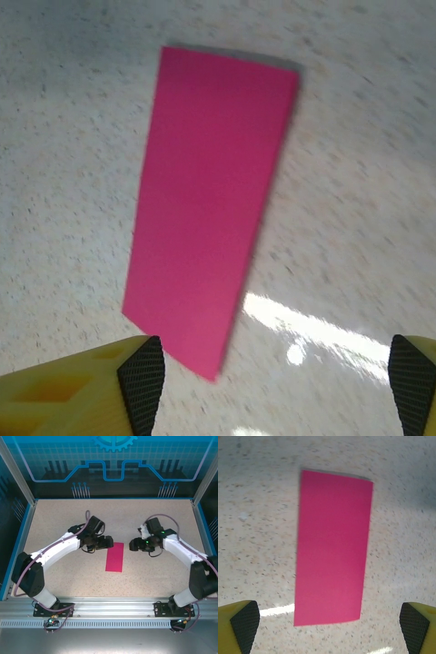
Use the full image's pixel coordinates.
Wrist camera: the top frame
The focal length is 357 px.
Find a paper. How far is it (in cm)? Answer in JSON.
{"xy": [211, 200], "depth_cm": 21.6}
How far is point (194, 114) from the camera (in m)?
0.21
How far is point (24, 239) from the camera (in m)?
0.32
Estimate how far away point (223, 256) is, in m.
0.22
